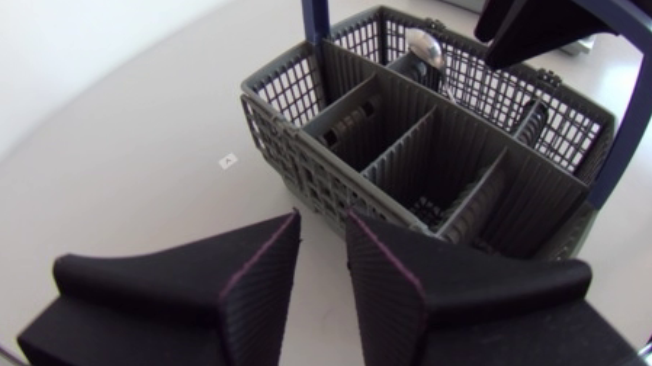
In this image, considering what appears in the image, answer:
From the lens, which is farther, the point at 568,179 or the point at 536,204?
the point at 536,204

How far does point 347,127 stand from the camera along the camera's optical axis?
0.714 ft

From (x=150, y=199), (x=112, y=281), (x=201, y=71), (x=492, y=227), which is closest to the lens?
(x=112, y=281)

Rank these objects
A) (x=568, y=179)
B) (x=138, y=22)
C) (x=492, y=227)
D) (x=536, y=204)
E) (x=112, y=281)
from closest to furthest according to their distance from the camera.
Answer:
(x=112, y=281) < (x=568, y=179) < (x=536, y=204) < (x=492, y=227) < (x=138, y=22)

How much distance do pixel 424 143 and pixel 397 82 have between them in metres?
0.044

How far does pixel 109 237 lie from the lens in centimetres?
29.3

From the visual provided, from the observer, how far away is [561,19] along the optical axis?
0.115m

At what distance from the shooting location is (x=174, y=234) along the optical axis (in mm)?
289

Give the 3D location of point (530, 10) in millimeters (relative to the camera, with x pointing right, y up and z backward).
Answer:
(103, 81, -123)

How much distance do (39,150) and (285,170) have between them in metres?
0.482

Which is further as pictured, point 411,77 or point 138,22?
point 138,22

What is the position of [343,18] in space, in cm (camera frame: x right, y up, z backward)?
(2.9, 26.1, -47.7)

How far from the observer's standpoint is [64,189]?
0.342 m

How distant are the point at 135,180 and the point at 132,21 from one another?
1.162 ft

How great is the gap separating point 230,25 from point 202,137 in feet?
0.912

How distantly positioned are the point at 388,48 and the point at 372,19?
3.0cm

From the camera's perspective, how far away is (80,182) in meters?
0.346

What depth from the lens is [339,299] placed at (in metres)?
0.239

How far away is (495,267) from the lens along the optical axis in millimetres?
49

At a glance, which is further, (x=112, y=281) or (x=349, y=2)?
(x=349, y=2)

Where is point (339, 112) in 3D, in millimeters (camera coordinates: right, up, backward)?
(9, 46, -210)

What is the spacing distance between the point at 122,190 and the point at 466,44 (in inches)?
14.93

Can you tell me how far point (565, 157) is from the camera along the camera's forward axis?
20.1cm
